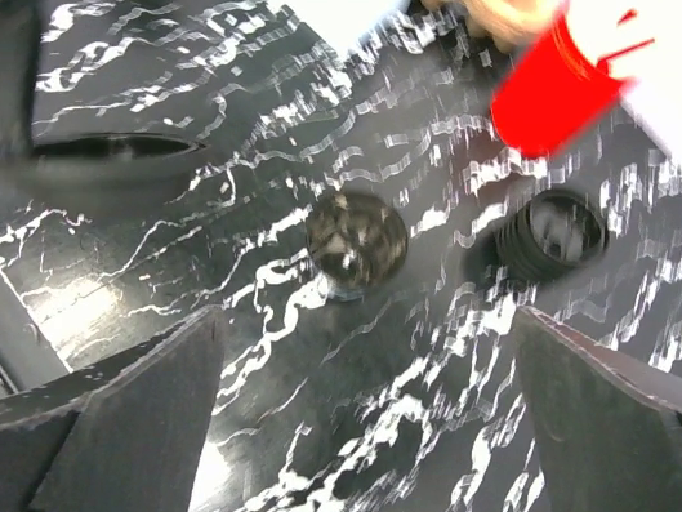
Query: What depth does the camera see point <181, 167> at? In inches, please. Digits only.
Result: 8.5
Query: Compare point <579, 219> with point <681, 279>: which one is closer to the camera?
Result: point <579, 219>
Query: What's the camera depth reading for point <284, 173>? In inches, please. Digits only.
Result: 20.7
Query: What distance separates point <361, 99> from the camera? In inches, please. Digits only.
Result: 22.6
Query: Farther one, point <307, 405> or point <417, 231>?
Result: point <417, 231>
